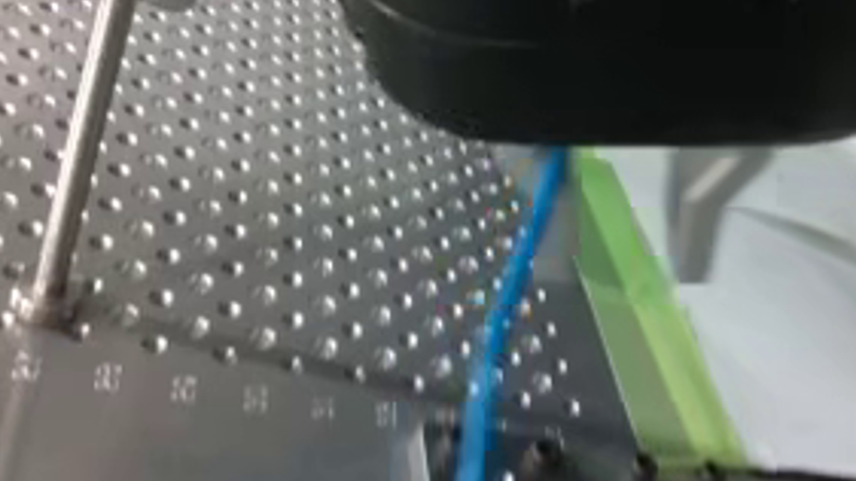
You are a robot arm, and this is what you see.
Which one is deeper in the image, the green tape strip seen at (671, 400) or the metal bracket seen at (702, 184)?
Farther: the metal bracket

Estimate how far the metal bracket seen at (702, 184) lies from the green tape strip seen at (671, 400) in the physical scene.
Around 208 mm, point to point.

